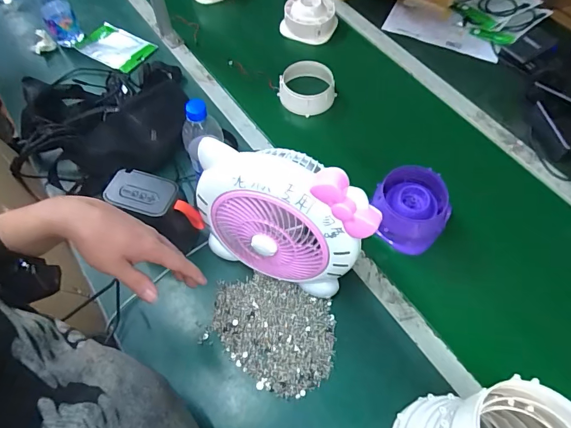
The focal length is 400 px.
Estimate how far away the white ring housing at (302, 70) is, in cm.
90.6
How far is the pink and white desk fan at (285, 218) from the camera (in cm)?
61.6
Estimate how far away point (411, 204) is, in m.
0.673
